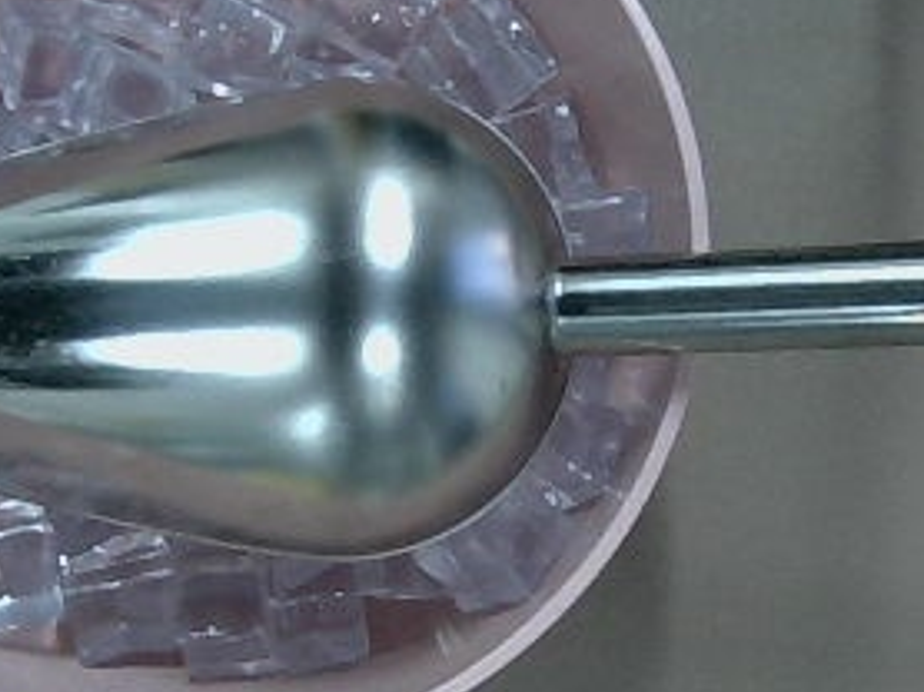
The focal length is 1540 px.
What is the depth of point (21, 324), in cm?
29.5
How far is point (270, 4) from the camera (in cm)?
33.9
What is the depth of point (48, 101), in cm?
33.7
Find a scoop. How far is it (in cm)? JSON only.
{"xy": [284, 321], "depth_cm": 28.1}
